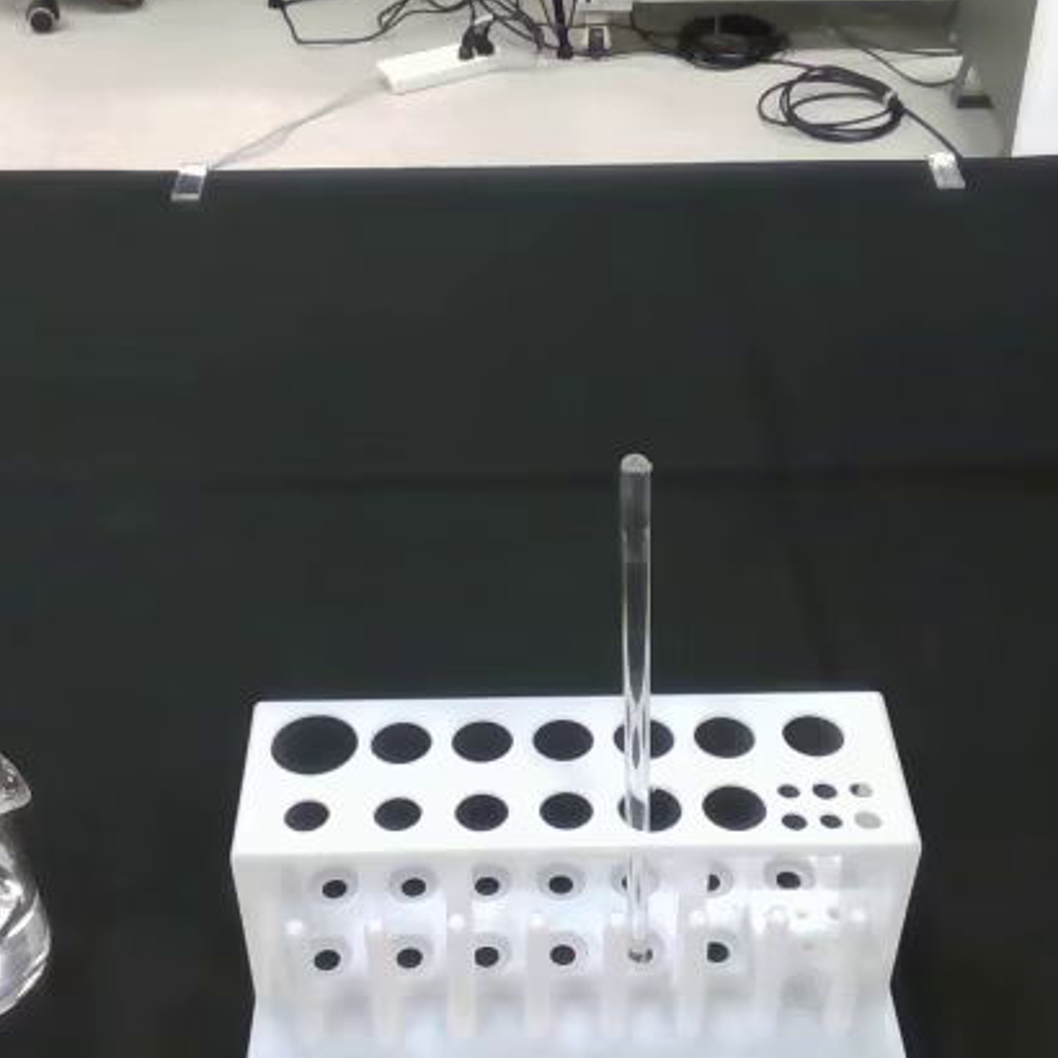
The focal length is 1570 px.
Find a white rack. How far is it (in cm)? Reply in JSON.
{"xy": [571, 899], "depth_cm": 54.0}
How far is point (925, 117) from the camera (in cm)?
268.5
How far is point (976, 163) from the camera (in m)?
1.059
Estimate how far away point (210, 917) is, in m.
0.604
